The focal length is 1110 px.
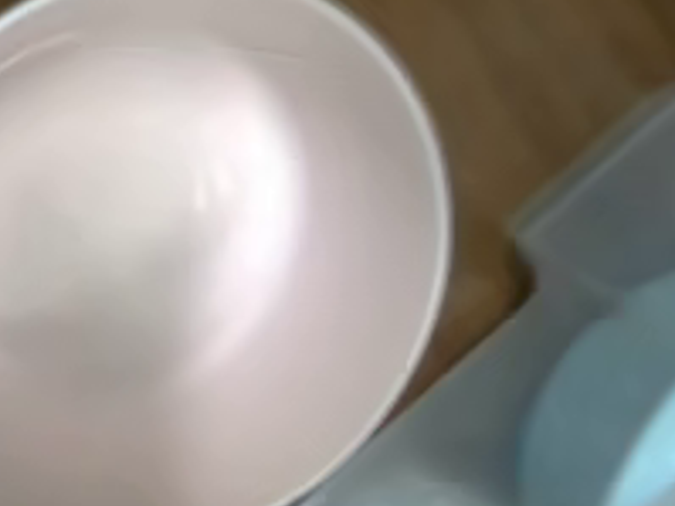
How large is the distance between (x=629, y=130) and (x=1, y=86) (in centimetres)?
16.5

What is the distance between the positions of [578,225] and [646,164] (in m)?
0.023

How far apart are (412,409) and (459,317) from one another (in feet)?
0.088

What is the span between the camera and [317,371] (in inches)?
9.32

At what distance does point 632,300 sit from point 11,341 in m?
0.155

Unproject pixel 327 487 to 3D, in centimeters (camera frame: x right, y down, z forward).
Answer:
(-0.4, 6.1, 29.7)

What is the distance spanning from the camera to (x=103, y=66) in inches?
9.34

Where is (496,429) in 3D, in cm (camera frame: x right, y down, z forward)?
(4.0, 4.7, 31.4)

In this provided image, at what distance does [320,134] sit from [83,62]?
54mm

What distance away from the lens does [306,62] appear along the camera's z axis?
0.734ft

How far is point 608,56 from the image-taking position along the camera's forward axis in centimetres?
29.8

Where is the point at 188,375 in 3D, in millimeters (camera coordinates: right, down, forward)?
(-34, 28, 251)

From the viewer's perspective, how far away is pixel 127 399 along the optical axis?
25.1cm

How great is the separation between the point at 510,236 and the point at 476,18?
0.058 m

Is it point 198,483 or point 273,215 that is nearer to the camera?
point 198,483

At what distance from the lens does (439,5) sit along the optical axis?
27.2 cm

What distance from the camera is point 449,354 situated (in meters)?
0.304

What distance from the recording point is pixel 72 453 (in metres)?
0.235

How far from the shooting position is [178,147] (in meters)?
0.250
